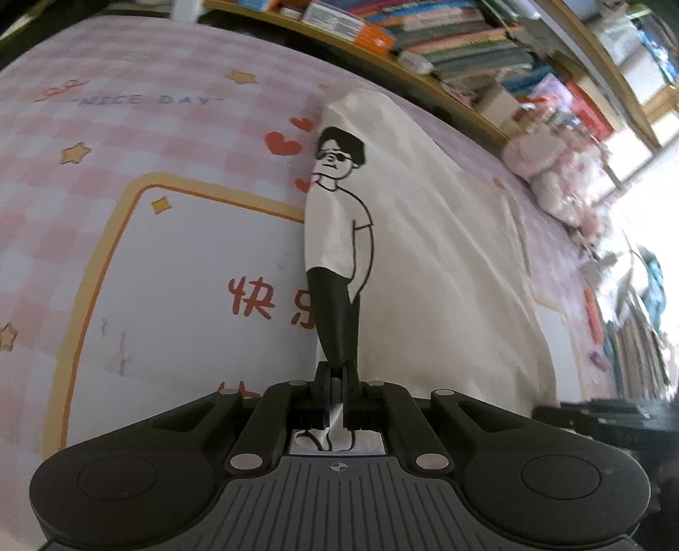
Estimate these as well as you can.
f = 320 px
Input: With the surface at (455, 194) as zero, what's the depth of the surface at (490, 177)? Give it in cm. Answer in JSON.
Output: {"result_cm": 15.9}
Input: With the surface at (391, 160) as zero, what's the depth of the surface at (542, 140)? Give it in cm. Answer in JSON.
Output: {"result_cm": 20.3}
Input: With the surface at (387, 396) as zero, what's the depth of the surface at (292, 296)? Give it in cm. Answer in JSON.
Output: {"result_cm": 9.9}
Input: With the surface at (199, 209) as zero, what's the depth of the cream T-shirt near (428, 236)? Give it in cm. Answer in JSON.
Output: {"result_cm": 3.7}
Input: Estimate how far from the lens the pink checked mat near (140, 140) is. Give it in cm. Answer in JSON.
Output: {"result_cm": 18.8}
